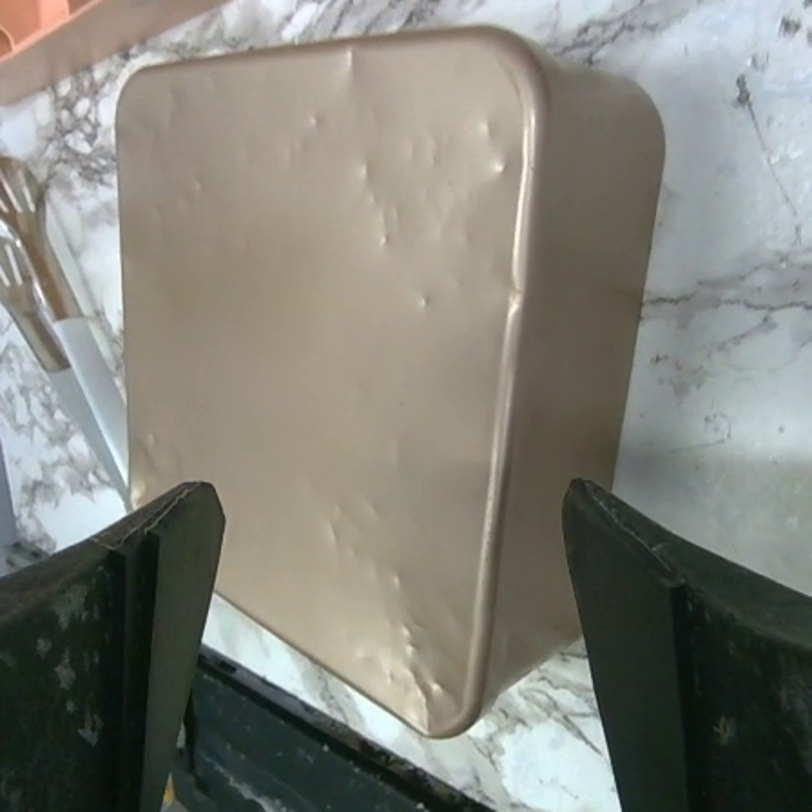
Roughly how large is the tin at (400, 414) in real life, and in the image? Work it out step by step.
True span ≈ 18.3 cm
Edges: (386, 34), (413, 728)
Apparent span = √((413 - 386)² + (728 - 34)²) = 695 px
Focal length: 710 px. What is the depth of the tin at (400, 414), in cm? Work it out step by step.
Distance from the camera = focal length · true span / apparent span = 710 · 18.3 / 695 = 18.7 cm
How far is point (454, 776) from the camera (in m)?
0.296
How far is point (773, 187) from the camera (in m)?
0.172
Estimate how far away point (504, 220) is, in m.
0.154
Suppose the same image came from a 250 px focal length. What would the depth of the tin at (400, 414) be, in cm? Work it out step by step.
Distance from the camera = focal length · true span / apparent span = 250 · 18.3 / 695 = 6.6 cm
